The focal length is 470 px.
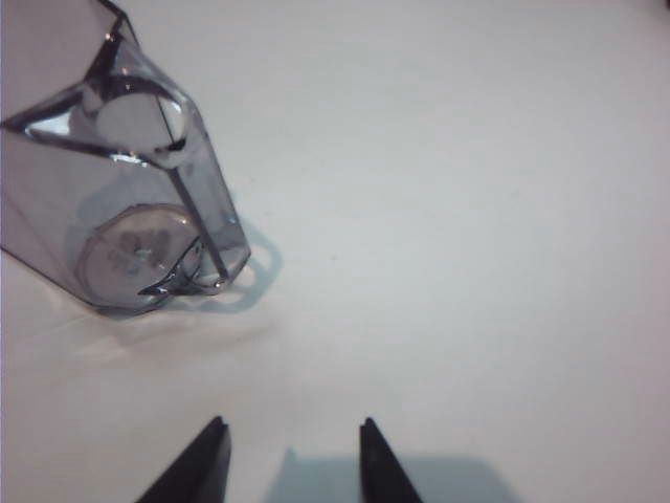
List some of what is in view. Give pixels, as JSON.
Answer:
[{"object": "water cup", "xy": [132, 205]}]

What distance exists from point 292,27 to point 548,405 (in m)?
0.269

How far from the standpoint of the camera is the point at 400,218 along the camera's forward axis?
215 mm

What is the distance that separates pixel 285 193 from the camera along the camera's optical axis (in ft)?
0.759

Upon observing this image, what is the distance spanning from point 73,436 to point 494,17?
311mm

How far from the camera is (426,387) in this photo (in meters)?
0.171

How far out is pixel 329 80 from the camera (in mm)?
278

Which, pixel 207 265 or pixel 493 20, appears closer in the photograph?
pixel 207 265

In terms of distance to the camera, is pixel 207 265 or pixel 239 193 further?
pixel 239 193

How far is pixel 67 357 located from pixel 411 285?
0.466 feet

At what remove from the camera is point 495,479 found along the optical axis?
152mm

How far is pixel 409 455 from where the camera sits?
0.159 meters

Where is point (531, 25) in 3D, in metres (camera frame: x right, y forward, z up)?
(0.114, 0.287, 0.134)

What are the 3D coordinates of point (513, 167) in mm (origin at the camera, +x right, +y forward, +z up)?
(82, 226, 39)

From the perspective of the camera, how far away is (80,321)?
0.662ft

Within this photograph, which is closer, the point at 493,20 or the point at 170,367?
the point at 170,367

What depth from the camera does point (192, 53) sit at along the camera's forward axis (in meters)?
0.307

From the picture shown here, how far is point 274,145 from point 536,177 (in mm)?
131
